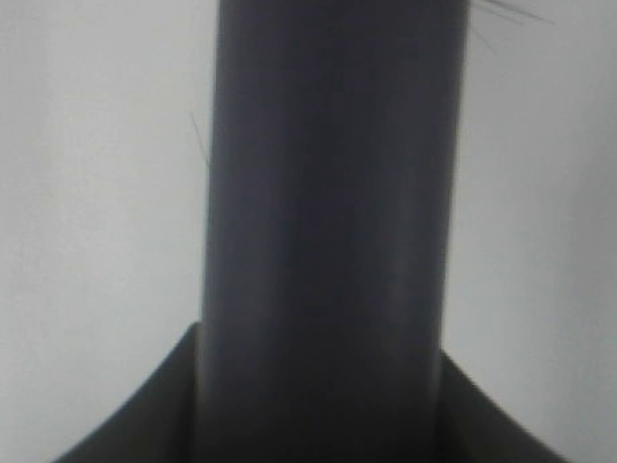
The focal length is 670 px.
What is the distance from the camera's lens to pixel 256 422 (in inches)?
3.29

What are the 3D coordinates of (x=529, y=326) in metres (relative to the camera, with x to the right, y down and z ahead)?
(0.094, 0.040, 0.291)

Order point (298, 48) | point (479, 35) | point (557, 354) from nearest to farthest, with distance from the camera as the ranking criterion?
1. point (298, 48)
2. point (479, 35)
3. point (557, 354)

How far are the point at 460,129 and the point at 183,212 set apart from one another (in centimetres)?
11.6

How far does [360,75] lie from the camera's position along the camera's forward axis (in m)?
0.080

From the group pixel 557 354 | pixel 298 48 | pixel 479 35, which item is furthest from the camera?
pixel 557 354

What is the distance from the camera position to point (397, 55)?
8.1 cm

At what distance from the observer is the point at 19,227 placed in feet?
0.850

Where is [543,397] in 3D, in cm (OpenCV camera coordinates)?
(10.2, 7.2, 29.8)

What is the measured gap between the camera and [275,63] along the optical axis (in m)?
0.080

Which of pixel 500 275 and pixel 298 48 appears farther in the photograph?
pixel 500 275

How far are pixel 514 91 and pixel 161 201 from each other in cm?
14.8

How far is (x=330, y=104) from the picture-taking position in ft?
0.260

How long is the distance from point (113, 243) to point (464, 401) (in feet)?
0.657

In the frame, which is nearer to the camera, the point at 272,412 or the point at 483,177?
the point at 272,412

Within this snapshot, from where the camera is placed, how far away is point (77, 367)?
273 mm

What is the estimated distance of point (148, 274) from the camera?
26.8 centimetres

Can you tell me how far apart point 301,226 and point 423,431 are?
0.105ft

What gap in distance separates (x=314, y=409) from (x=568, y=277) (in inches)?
9.17

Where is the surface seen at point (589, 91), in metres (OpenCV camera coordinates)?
(0.114, -0.057, 0.273)

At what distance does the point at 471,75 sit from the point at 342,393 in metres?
0.210

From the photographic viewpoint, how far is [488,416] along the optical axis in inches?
3.45

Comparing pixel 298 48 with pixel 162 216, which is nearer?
pixel 298 48
